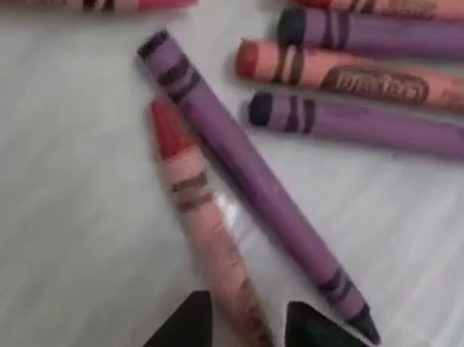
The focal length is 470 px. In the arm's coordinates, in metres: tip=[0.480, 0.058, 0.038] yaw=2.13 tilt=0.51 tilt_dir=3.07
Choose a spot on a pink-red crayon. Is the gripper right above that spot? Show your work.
Pink-red crayon: pixel (207, 220)
Where the gripper would land: (240, 320)
Error right in the image ≈ -0.010 m
Error up in the image ≈ 0.024 m
Image right, in the arm's axes = (cos(yaw), sin(yaw)) = (cos(2.13), sin(2.13)) = (-0.531, 0.848)
Image up, in the arm's axes = (-sin(yaw), cos(yaw)) = (-0.848, -0.531)
Move = error right × image right + error up × image up = -0.010 × (-0.531, 0.848) + 0.024 × (-0.848, -0.531) = (-0.015, -0.021) m
New position = tip + move = (0.480, 0.058) + (-0.015, -0.021) = (0.465, 0.037) m
Length of the move = √((-0.015)² + (-0.021)²) = 0.026 m
Lined up (within 0.02 m)? 0.026 ≥ 0.02, so no
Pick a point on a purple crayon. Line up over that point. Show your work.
Purple crayon: pixel (243, 177)
Where the gripper would land: (240, 320)
Error right in the image ≈ -0.002 m
Error up in the image ≈ 0.033 m
Image right, in the arm's axes = (cos(yaw), sin(yaw)) = (cos(2.13), sin(2.13)) = (-0.531, 0.848)
Image up, in the arm's axes = (-sin(yaw), cos(yaw)) = (-0.848, -0.531)
Move = error right × image right + error up × image up = -0.002 × (-0.531, 0.848) + 0.033 × (-0.848, -0.531) = (-0.027, -0.019) m
New position = tip + move = (0.480, 0.058) + (-0.027, -0.019) = (0.453, 0.039) m
Length of the move = √((-0.027)² + (-0.019)²) = 0.033 m
Lined up already (within 0.02 m)? 0.033 ≥ 0.02, so no
